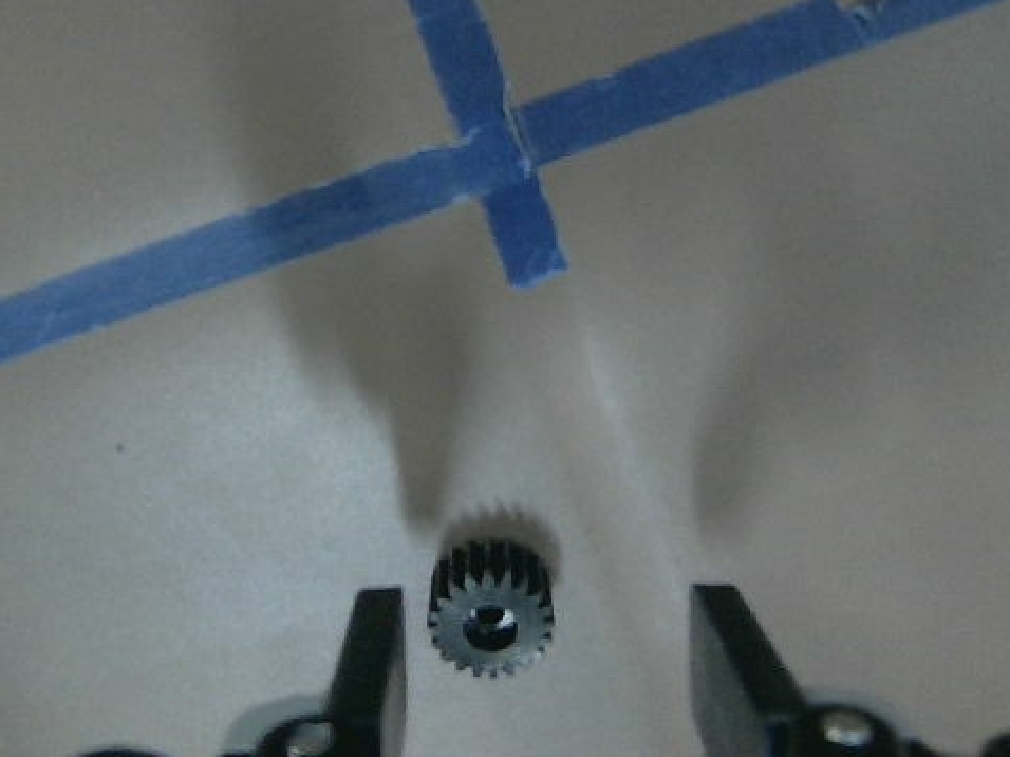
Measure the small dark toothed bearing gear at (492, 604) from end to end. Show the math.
Physical span ~ 2.2 cm
Edge pixels: (492, 540), (492, 675)
Span in pixels = 675 - 540 = 135 px
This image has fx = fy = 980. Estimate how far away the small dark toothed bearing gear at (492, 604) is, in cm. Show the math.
Depth = focal length * physical span / span in pixels = 980 * 2.2 / 135 = 16.0 cm
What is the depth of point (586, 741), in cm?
18.7
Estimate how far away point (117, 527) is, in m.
0.17
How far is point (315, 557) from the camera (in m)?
0.17
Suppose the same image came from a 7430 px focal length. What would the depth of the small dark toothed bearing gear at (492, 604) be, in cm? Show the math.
Depth = focal length * physical span / span in pixels = 7430 * 2.2 / 135 = 121.1 cm
